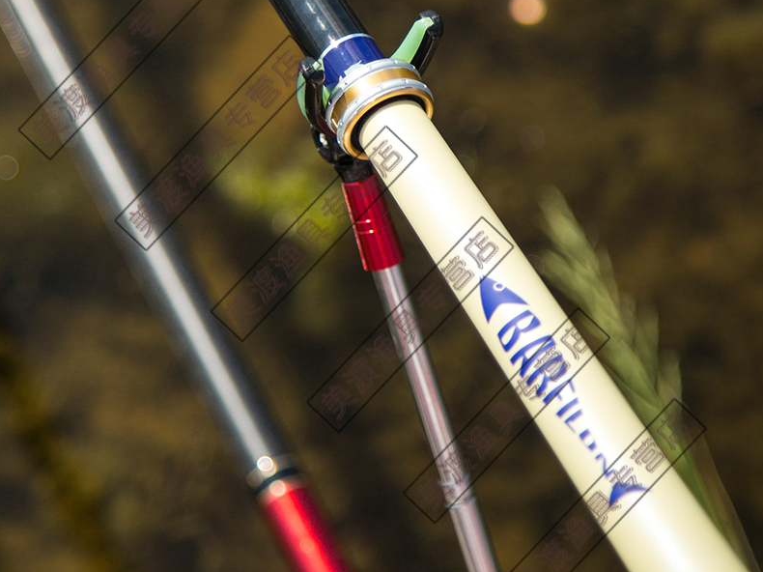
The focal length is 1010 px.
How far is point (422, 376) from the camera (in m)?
0.443
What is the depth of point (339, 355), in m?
0.610
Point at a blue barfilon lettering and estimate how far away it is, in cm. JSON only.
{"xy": [541, 370], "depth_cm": 34.4}
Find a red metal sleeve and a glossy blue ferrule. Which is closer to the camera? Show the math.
Red metal sleeve: at (372, 225), depth ≈ 43.4 cm
Glossy blue ferrule: at (348, 56), depth ≈ 38.0 cm
Depths: 38.0 < 43.4
Answer: glossy blue ferrule
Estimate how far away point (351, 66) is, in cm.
37.7
